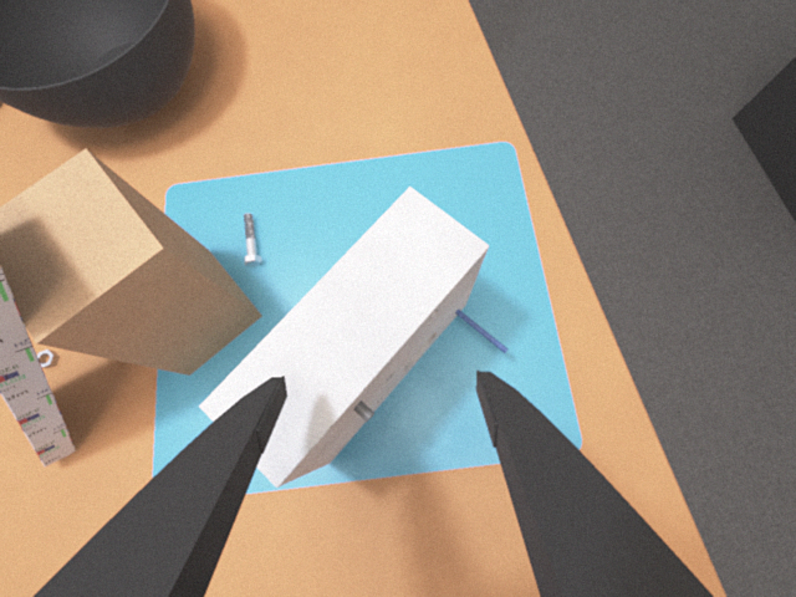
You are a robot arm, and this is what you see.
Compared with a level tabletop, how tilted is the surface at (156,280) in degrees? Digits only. 90
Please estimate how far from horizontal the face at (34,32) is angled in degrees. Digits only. 58
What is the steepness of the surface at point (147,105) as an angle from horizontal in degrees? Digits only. 60
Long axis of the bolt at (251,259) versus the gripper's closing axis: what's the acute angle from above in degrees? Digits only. 80
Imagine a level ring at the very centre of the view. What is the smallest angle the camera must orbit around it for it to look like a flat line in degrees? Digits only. 73
